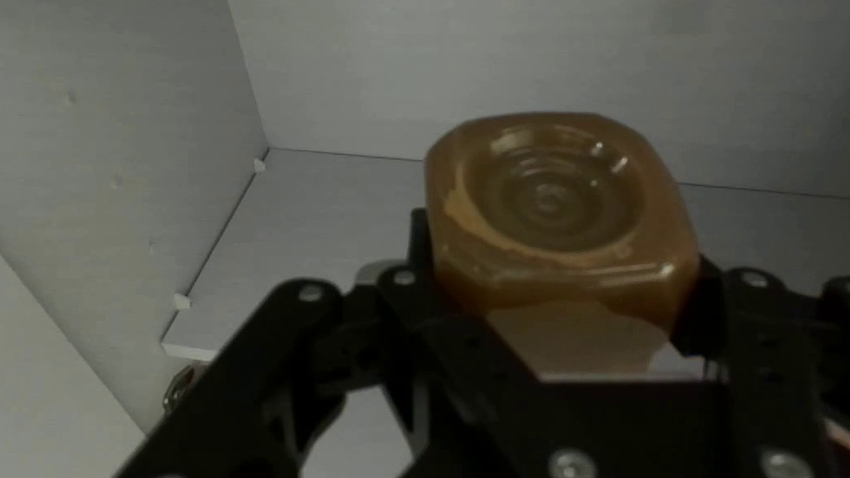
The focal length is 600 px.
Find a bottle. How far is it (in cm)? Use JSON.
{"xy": [566, 247], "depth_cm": 12.6}
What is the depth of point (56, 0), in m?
0.32
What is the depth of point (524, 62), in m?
0.49
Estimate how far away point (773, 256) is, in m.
0.49
